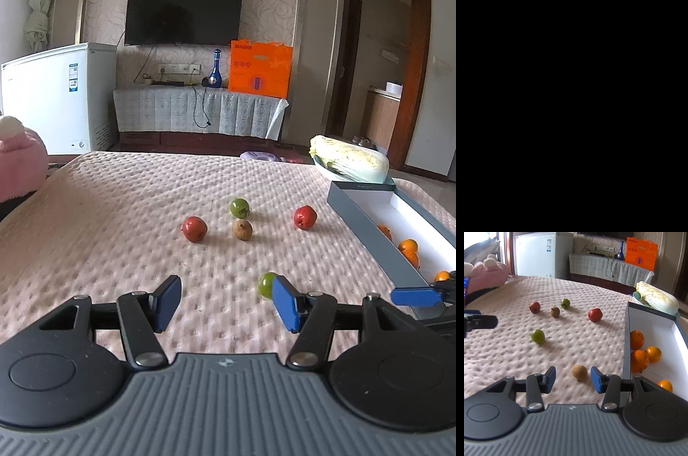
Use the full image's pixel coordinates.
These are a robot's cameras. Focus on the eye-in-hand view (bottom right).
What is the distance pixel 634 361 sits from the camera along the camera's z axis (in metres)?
0.189

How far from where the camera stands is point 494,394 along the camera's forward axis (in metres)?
0.058

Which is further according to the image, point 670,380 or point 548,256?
point 548,256

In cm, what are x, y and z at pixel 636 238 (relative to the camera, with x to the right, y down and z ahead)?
(76.4, -127.1, 102.9)

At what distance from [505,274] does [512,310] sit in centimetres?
28.8

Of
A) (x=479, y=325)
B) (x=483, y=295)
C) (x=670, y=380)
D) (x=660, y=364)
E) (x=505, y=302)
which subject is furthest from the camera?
(x=483, y=295)

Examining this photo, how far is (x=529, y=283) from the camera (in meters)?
0.521

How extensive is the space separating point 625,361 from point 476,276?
630 mm

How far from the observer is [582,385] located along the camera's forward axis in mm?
191

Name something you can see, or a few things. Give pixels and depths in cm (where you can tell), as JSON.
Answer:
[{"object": "grey box", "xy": [626, 339]}, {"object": "pink quilted bed", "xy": [502, 352], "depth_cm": 22.5}, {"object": "brown fruit", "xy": [580, 371], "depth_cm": 18.9}]

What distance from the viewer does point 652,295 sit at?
0.379 m

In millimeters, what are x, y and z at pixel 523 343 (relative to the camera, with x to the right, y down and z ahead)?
(-108, -1, 249)

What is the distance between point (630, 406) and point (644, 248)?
1773 mm

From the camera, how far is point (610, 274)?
5.020ft

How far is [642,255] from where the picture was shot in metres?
1.160

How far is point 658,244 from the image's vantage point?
1175 mm

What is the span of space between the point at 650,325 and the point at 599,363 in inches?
8.55

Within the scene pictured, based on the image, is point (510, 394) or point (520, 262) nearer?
point (510, 394)
